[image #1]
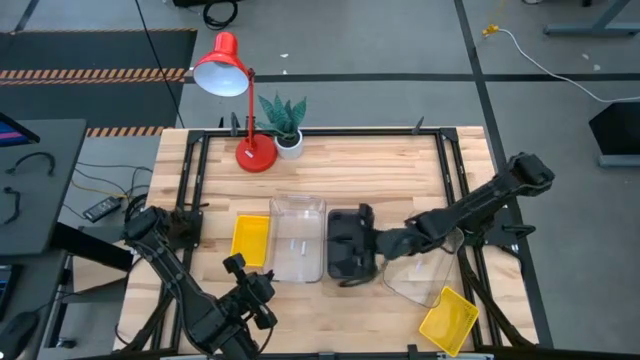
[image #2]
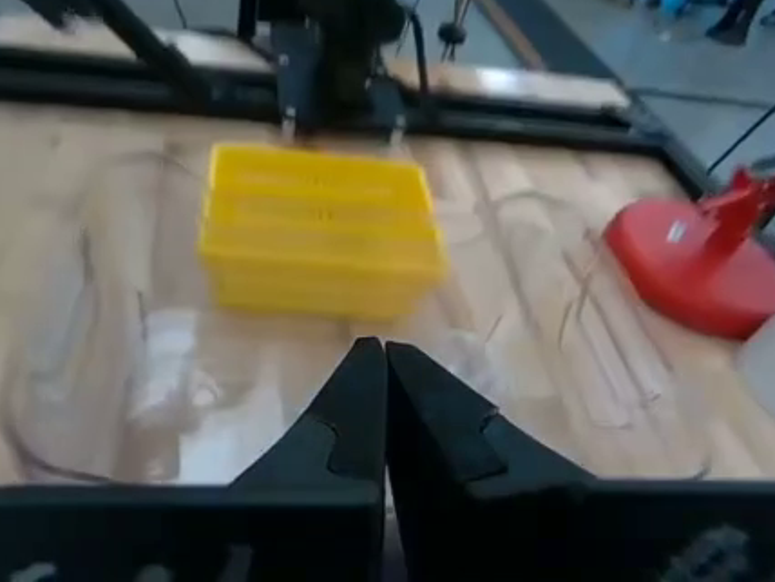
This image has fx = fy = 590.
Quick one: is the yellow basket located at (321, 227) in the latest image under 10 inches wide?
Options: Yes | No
Yes
